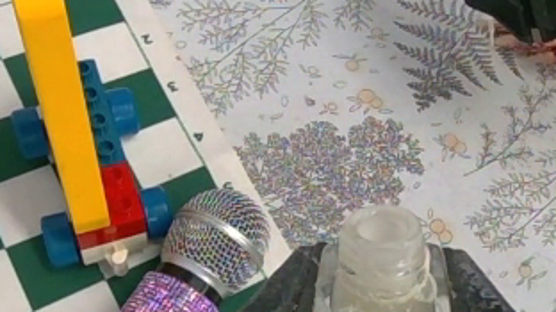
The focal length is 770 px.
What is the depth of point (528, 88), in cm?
52.3
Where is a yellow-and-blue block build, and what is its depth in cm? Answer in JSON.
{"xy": [72, 129], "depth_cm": 30.5}
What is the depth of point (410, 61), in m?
0.509
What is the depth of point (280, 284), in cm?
12.1
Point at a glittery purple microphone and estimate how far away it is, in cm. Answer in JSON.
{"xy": [214, 248], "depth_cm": 36.7}
